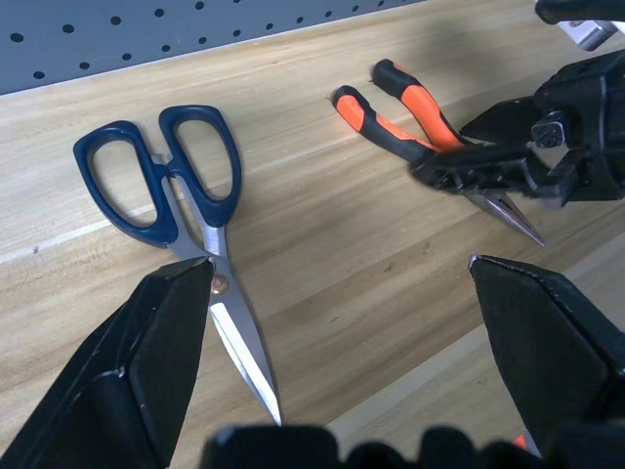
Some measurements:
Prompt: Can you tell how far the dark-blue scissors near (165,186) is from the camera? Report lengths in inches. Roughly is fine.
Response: 8 in

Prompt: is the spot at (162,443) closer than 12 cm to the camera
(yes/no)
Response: Yes

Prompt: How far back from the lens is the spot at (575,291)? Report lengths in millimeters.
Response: 74 mm

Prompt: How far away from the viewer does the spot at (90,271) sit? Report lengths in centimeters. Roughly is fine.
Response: 18 cm

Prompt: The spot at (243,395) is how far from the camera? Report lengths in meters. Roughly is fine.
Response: 0.18 m

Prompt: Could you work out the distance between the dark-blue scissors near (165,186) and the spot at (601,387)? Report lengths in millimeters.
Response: 200 mm

